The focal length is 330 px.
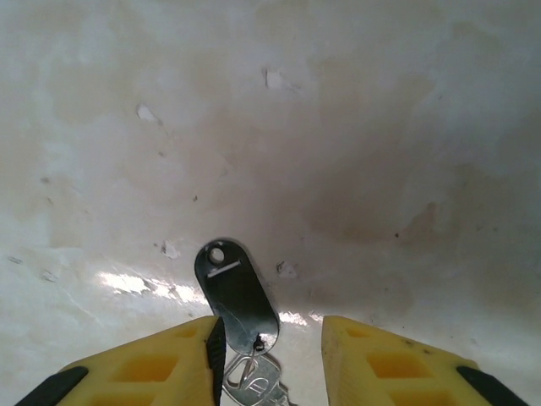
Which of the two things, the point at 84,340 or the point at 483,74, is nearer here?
the point at 483,74

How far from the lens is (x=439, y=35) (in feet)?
0.382

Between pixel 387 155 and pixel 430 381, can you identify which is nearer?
pixel 430 381

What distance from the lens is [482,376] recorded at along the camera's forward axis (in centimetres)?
6.1

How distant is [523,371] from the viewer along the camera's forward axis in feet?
0.415

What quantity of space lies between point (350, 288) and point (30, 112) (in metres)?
0.145

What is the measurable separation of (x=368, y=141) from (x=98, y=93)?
10.6 cm

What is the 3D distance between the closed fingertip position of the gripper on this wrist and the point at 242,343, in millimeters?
45

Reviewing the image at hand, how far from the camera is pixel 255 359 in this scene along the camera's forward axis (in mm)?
133

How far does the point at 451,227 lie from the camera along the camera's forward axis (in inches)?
4.85

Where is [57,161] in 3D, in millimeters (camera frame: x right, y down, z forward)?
(-86, -18, 133)

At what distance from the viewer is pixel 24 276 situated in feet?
0.457

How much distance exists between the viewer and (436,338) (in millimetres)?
128

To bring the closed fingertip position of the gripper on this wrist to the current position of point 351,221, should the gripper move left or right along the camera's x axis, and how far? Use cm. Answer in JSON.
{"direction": "right", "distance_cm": 3.0}

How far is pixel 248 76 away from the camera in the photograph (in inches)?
4.86

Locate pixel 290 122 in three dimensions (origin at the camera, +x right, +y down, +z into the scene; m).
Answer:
(0.007, -0.031, 0.124)

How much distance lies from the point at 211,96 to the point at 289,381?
0.384ft

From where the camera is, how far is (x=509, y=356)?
12.6cm

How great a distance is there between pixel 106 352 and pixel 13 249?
0.330ft

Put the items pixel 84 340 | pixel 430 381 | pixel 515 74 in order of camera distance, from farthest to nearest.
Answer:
pixel 84 340
pixel 515 74
pixel 430 381

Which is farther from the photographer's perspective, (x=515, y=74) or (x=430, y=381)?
(x=515, y=74)

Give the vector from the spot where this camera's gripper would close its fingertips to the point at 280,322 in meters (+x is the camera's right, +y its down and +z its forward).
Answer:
(0.003, 0.011, 0.039)

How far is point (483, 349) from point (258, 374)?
3.47 inches

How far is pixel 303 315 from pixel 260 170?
2.34 inches

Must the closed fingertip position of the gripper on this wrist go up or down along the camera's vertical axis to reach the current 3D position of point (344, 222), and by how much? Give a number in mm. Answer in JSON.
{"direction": "up", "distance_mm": 29}

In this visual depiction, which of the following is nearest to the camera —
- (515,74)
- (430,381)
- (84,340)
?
(430,381)

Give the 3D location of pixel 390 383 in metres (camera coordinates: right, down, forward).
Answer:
(0.022, 0.032, 0.060)
